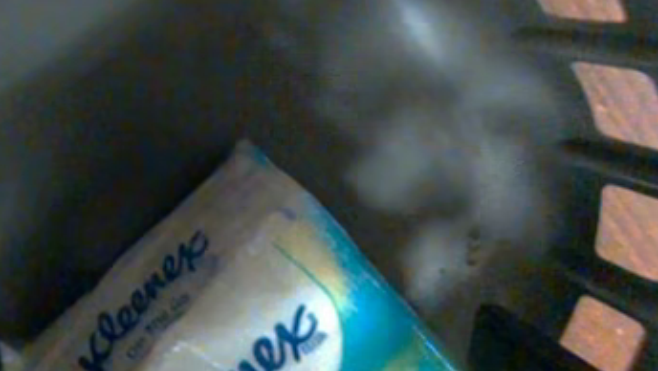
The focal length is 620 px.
> Estimate the distance between the camera and point <108, 201>.
3.8 in
> distance camera point <167, 146>
3.9 in
> What depth does the camera see point <140, 10> at?
3.4 in
> Camera-to-point <48, 119> range?
3.4 in
> how about point <6, 25>, is it farther than 2 in from the camera
yes
